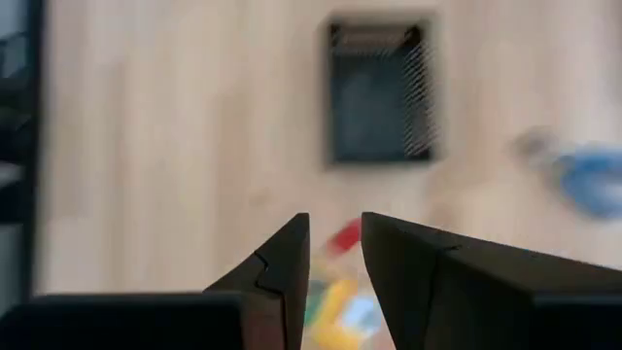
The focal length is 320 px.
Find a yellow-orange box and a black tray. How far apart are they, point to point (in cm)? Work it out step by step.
Yellow-orange box: at (332, 333), depth ≈ 34.2 cm
Black tray: at (379, 92), depth ≈ 36.5 cm
Gap across the image ≈ 27.3 cm
Depth gap = 36.5 - 34.2 = 2.3 cm
Total distance = √(gap across the image² + depth gap²) = √(27.3² + 2.3²) = 27.4 cm
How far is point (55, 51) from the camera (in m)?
0.365
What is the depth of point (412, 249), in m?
0.073
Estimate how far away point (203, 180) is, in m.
0.354
